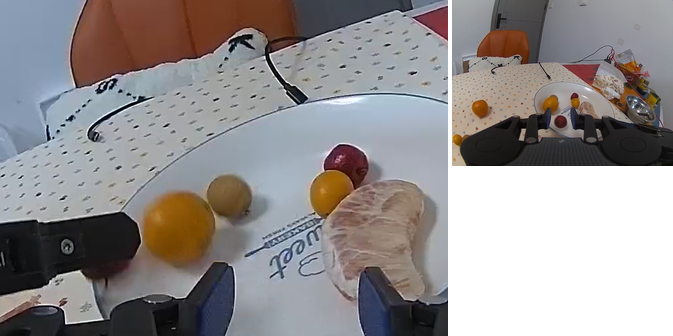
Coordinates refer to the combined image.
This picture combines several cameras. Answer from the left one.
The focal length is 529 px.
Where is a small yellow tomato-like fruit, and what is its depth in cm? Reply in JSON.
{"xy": [331, 192], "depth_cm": 27.2}
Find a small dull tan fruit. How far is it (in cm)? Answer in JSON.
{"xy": [228, 195], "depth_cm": 29.4}
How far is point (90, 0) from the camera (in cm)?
98.6
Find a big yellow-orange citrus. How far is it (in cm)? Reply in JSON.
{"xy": [179, 226], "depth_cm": 25.2}
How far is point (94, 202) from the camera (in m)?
0.402
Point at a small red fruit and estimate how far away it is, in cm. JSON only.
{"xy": [347, 162], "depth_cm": 28.9}
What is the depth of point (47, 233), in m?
0.126
